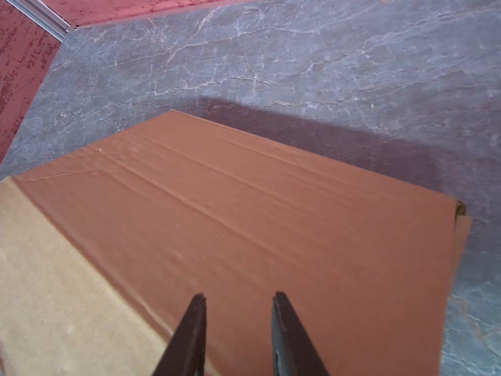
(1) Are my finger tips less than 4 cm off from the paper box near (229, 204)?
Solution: no
